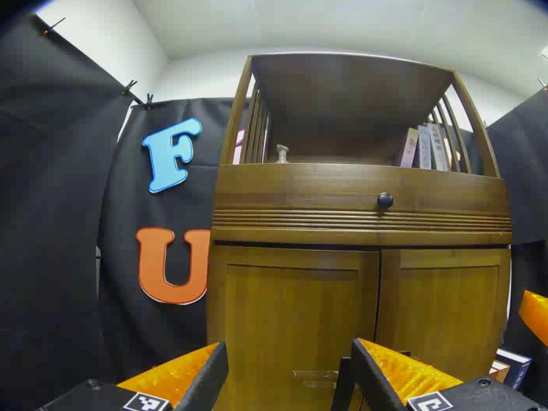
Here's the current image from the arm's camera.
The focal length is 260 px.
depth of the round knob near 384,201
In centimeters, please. 34.7 centimeters
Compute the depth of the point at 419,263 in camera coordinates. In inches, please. 12.9 inches
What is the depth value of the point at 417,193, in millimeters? 361 millimeters
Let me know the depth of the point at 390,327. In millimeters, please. 307 millimeters
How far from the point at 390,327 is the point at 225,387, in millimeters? 299 millimeters
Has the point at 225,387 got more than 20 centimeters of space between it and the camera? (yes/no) yes
